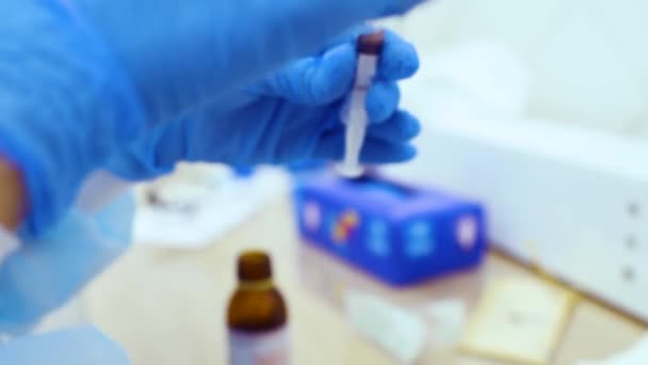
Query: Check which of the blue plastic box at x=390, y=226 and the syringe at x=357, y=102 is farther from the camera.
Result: The blue plastic box.
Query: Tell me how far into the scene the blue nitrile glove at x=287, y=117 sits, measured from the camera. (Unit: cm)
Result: 75.6 cm.
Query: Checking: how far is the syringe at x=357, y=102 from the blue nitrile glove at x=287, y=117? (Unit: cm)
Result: 7.0 cm.
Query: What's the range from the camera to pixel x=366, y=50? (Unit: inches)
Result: 26.1 in.
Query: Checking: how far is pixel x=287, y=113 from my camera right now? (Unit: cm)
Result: 75.4 cm.
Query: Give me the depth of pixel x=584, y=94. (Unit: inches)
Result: 45.1 in.
